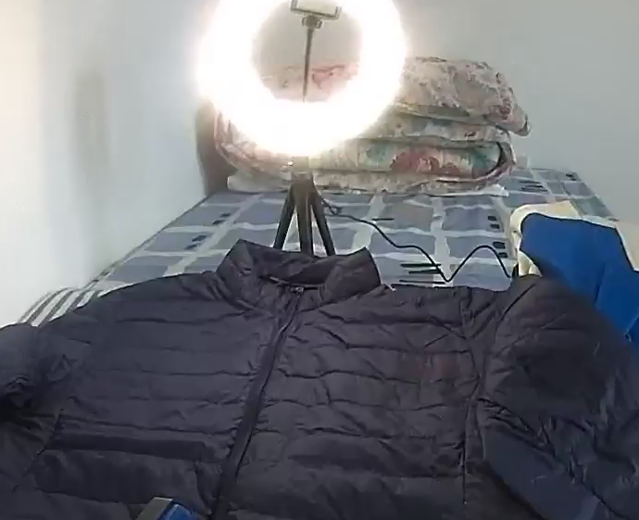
Q: Is it point [176, 456] or point [57, 57] that's farther from the camera? Reply in plain English.
A: Point [57, 57] is more distant.
Q: Is point [274, 319] nearer the camera than point [174, 185], or is it the reverse? Reply in plain English.
A: Closer: point [274, 319]
Q: I'd like the distance from the camera to point [584, 430]. Reply in plain English.
A: Depth: 17.0 in.
Q: I'd like the distance from the camera to point [219, 453]. Reply in plain English.
A: 18.5 in, roughly.
Q: What's the camera's distance to point [371, 40]? Reply in plain English.
A: Estimated at 29.6 in.
Q: Distance of point [371, 40] relative to point [219, 453]? Reply in plain English.
A: It's about 22.4 in.
Q: Taking depth into account, what's the distance between point [57, 57] and point [176, 456]? Reply in plain English.
A: It's about 26.7 in.
